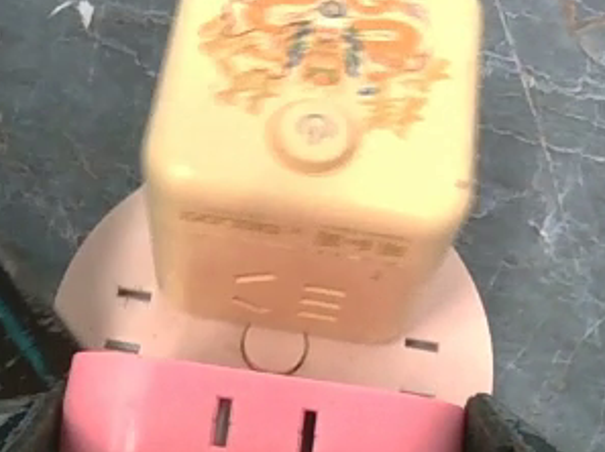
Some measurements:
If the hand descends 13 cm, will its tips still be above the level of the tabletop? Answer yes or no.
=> no
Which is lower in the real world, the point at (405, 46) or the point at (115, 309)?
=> the point at (115, 309)
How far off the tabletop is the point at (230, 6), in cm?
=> 9.2 cm
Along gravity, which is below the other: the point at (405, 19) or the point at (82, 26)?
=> the point at (82, 26)
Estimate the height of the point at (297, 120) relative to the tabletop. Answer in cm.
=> 10.0 cm
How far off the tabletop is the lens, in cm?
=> 23.2 cm
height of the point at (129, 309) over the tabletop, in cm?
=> 4.7 cm
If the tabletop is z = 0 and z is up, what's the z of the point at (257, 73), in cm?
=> 9.6 cm
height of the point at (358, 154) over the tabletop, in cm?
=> 10.0 cm
